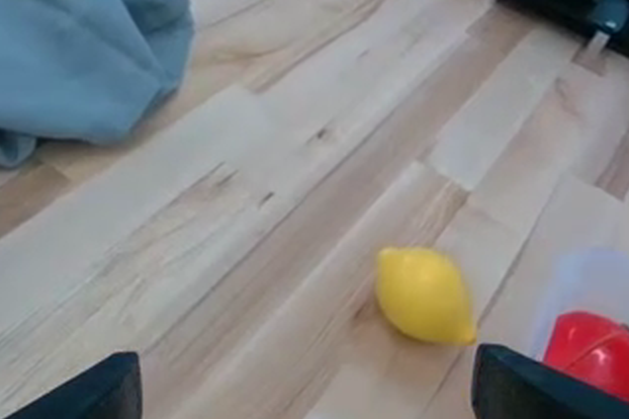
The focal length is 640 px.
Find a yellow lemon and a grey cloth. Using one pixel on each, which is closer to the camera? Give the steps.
Yellow lemon: at (422, 289), depth ≈ 31.6 cm
Grey cloth: at (8, 42), depth ≈ 34.7 cm
Comparison: 31.6 < 34.7
Closer: yellow lemon
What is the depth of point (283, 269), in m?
0.352
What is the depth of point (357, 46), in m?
0.513
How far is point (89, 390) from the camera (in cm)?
8.8
